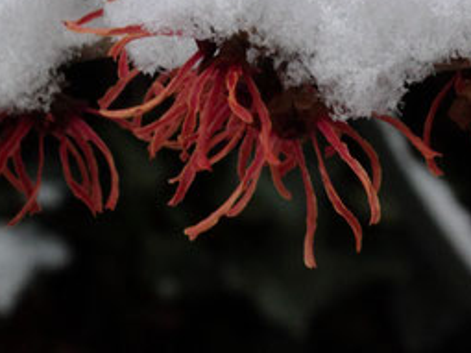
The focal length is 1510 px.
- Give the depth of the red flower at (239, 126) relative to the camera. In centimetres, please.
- around 17.4 centimeters
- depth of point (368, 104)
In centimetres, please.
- around 16.0 centimeters
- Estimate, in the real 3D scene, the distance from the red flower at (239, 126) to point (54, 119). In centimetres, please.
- around 3.0 centimeters
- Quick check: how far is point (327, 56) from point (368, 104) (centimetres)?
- around 0.7 centimeters
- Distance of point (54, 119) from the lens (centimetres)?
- around 19.2 centimeters
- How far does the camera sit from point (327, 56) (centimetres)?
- around 15.7 centimeters
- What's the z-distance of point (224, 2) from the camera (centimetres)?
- around 15.5 centimeters
